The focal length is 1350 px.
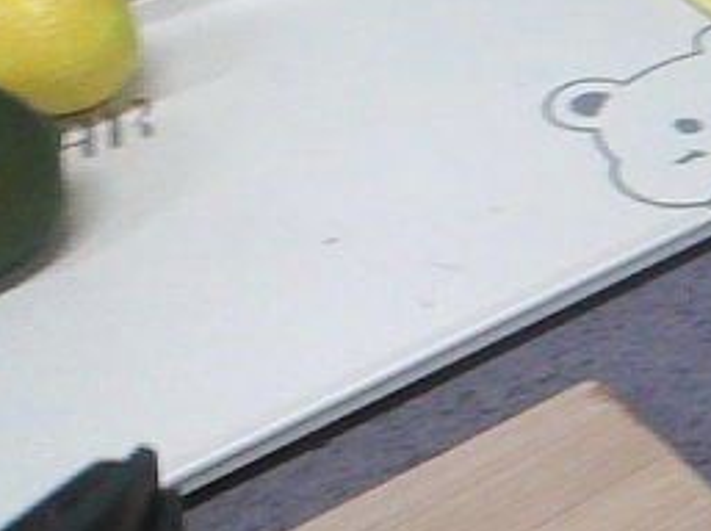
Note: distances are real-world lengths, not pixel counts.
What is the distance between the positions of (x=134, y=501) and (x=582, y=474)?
23.2cm

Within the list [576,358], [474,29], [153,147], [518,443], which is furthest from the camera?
[474,29]

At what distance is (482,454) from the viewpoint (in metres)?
0.335

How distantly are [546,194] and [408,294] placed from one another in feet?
0.205

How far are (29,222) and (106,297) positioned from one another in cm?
3.2

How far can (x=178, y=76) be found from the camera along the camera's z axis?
21.41 inches

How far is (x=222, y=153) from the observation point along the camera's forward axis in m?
0.492

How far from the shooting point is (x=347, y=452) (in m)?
0.368

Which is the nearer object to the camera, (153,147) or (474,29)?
(153,147)

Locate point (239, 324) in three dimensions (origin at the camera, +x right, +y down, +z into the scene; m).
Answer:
(-0.034, 0.017, 0.413)

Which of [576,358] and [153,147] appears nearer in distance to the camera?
[576,358]

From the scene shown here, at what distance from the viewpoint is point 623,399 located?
14.29 inches

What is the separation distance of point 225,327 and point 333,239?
0.161 ft

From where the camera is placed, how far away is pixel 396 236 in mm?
436

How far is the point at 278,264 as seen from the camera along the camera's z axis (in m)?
0.435

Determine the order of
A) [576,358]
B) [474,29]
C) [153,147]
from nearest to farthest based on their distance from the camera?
1. [576,358]
2. [153,147]
3. [474,29]

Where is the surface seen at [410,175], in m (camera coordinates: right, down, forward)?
(0.019, -0.030, 0.461)

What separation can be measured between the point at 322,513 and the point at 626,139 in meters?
0.178

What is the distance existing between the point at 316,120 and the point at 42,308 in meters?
0.121

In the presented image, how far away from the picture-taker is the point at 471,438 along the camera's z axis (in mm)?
363

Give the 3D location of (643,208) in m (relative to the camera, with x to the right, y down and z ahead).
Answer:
(0.091, -0.018, 0.423)

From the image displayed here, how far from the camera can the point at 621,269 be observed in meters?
0.388
